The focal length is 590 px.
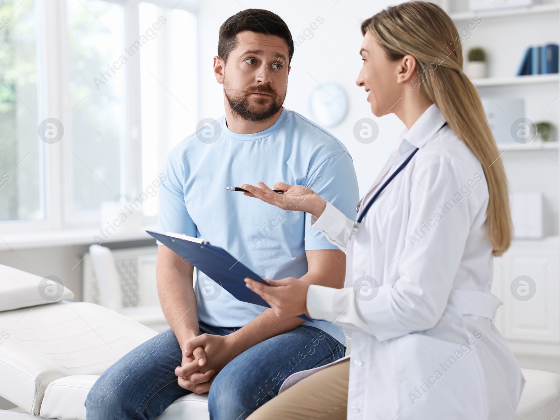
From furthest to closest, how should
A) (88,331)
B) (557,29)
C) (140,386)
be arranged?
1. (557,29)
2. (88,331)
3. (140,386)

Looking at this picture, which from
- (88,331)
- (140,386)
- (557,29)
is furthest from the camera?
(557,29)

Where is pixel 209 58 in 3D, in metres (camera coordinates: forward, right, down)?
(4.51, -0.54, -1.16)

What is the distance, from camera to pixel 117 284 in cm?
320

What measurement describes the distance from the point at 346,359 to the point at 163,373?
46 centimetres

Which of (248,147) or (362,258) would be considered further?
(248,147)

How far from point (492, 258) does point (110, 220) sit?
116 inches

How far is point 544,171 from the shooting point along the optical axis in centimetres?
372

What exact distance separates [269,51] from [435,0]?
2.52 metres

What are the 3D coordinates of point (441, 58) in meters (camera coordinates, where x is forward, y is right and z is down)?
(1.09, 0.30, -0.28)

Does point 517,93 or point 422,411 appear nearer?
point 422,411

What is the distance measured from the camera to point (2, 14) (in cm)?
332

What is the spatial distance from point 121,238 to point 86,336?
1.62 meters

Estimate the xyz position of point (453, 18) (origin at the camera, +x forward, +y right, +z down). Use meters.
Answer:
(3.83, 1.13, -1.25)

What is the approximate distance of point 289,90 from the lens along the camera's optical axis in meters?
4.13

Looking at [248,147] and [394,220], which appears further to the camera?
[248,147]

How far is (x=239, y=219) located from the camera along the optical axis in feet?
5.04

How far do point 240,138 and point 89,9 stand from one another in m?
2.72

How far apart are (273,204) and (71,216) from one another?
2.76 m

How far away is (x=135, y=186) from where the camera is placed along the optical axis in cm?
415

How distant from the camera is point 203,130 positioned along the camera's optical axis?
1665 millimetres

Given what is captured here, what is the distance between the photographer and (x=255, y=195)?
1.26m

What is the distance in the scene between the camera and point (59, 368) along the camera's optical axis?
163cm
